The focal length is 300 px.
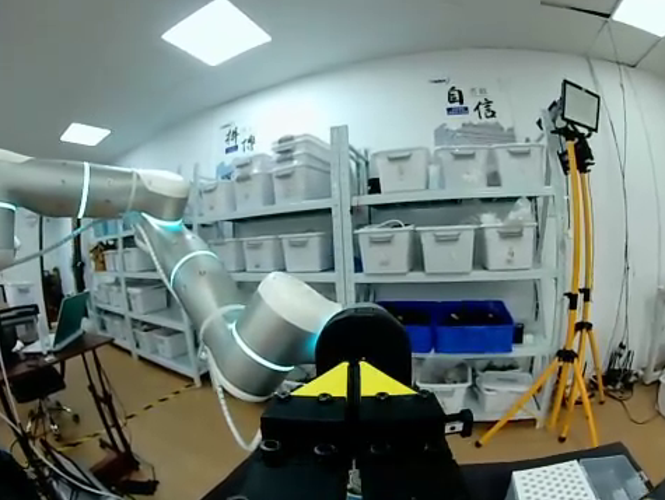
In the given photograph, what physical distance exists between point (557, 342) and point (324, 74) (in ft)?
8.46

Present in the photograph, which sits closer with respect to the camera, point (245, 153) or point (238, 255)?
point (238, 255)

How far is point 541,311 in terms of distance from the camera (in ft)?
5.00

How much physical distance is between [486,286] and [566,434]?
1.14 metres

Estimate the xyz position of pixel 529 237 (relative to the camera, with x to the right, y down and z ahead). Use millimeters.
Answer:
(934, -67, 1180)

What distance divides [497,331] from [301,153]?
1464mm

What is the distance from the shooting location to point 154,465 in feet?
3.54

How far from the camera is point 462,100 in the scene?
180.5 centimetres

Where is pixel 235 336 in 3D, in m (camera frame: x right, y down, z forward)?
(-0.121, 0.106, 0.342)

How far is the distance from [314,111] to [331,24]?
0.78 metres

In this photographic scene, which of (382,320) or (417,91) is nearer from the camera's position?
(382,320)

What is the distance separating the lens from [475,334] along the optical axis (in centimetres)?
129.2

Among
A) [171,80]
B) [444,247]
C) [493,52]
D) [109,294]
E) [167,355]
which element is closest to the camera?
[444,247]

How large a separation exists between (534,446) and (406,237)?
1.37 metres

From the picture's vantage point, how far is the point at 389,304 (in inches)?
78.72

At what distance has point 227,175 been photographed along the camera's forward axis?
8.495 feet

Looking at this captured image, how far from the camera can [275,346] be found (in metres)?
0.33

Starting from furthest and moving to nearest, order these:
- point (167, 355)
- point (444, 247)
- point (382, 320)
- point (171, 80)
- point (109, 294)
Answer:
1. point (109, 294)
2. point (167, 355)
3. point (171, 80)
4. point (444, 247)
5. point (382, 320)

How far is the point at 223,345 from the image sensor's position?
34.8 cm

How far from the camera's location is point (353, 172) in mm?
1732

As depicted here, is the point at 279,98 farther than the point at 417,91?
Yes

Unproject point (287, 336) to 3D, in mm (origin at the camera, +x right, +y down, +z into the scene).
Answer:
(-53, 99, 328)

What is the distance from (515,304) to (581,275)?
0.53m
